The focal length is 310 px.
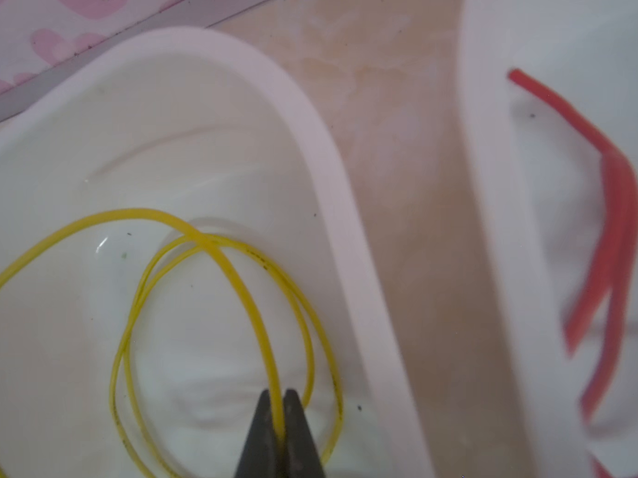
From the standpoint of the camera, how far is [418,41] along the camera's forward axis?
0.337 ft

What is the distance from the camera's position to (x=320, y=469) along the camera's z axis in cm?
6.7

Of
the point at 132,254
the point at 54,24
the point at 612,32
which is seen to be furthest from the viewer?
the point at 54,24

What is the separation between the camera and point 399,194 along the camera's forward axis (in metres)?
0.105

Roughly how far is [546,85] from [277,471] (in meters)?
0.113

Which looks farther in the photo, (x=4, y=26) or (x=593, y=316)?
(x=4, y=26)

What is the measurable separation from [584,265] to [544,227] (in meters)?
0.013

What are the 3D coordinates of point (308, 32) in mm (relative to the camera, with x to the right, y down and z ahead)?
(-5, -72, 114)

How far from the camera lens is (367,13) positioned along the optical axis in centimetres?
10.8

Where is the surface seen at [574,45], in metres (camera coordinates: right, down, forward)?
(0.065, -0.047, 0.090)

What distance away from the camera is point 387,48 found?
106mm

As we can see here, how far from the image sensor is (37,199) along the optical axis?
0.343 ft

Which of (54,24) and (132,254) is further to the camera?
(54,24)

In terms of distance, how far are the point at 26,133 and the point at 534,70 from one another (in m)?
0.151

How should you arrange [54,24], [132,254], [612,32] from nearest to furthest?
[612,32] < [132,254] < [54,24]

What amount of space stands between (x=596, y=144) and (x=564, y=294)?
1.47 inches

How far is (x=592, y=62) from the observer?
8.9 cm

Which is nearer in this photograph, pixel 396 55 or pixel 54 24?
pixel 396 55

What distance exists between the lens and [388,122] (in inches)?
4.16

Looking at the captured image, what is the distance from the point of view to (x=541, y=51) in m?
0.091

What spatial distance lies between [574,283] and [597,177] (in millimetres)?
26

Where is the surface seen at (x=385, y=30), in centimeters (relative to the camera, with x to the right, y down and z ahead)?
(2.1, -6.5, 10.6)
